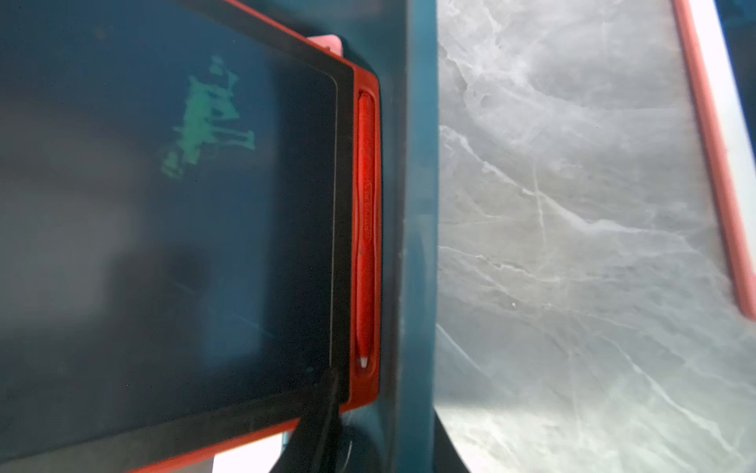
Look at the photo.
Before approaching the red-framed writing tablet @ <163, 204>, how far must I move horizontally and vertically to be lined up? Use cm. Format: JSON Use signs: + is right and up.
Answer: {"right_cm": -6, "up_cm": 6}
What's the remaining forward stroke to the red-framed writing tablet @ <163, 204>? Use cm. Format: JSON
Answer: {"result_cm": 1}
